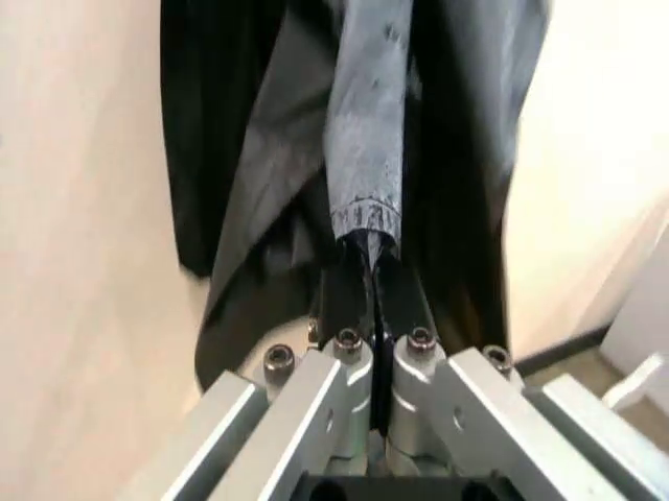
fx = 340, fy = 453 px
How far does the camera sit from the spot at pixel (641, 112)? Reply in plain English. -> From where the picture was taken, the spot at pixel (641, 112) is about 596 millimeters away.
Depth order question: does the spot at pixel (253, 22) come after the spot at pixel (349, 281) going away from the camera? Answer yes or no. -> yes
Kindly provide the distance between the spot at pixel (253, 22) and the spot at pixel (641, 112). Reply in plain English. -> Measured point to point, the spot at pixel (253, 22) and the spot at pixel (641, 112) are 698 millimeters apart.
